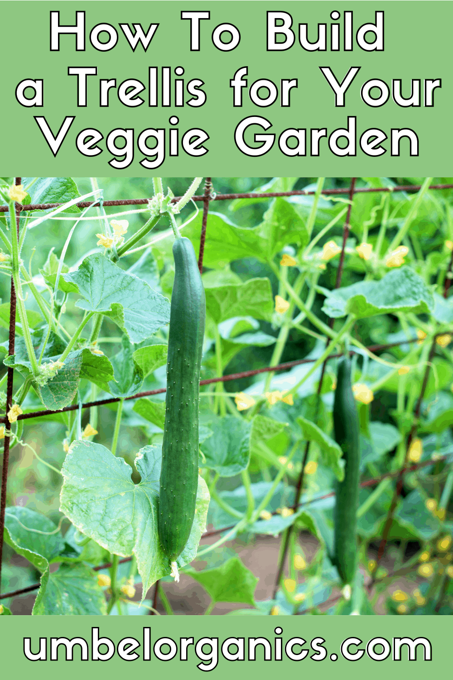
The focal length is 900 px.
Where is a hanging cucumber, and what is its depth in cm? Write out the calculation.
Location: (180, 403)
Opposite edges: (175, 575), (189, 240)
Apparent size = √((189 - 175)² + (575 - 240)²) = 335 px
True size ≈ 26.4 cm
Distance = focal length × true size / apparent size = 900 × 26.4 / 335 = 70.9 cm
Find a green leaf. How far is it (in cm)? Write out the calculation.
Location: (124, 507)
Opposite edges: (67, 455), (187, 562)
Apparent size = √((187 - 67)² + (562 - 455)²) = 161 px
True size ≈ 12.8 cm
Distance = focal length × true size / apparent size = 900 × 12.8 / 161 = 71.6 cm
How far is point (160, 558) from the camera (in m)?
0.732
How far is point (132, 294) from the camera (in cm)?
74.8
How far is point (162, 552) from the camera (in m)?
0.732
